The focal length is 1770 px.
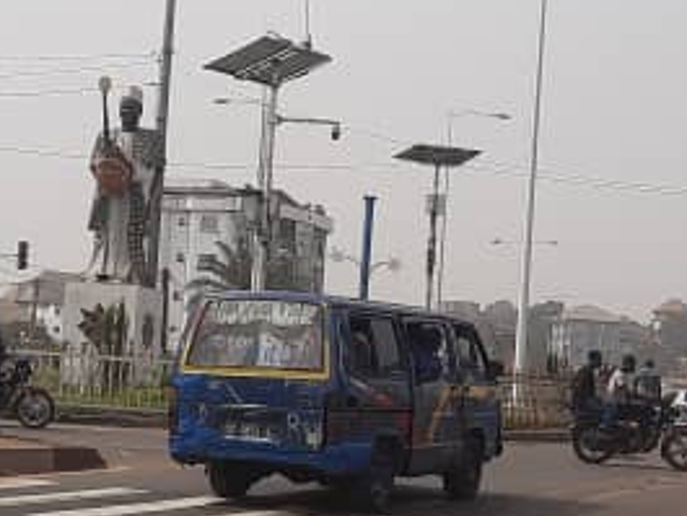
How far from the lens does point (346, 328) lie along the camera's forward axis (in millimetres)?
14953

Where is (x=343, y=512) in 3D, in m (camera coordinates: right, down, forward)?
(-0.01, 2.23, 15.42)

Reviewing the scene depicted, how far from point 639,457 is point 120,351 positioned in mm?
11349

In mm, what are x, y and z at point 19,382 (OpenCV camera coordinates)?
(-4484, 1723, 24192)

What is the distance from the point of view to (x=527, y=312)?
49424mm

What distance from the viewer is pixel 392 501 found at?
54.9 ft

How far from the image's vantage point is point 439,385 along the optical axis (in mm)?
16529

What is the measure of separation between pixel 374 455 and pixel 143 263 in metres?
24.2

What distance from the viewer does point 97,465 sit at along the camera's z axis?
19.3m

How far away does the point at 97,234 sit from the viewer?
3899cm

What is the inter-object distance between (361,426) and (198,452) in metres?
1.41

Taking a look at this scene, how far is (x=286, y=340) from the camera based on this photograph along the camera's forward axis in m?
14.8

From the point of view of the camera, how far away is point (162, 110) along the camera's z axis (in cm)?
3395

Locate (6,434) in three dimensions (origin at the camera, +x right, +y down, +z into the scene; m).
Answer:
(-4.21, 2.20, 21.84)

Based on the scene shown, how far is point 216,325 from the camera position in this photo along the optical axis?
1526 cm
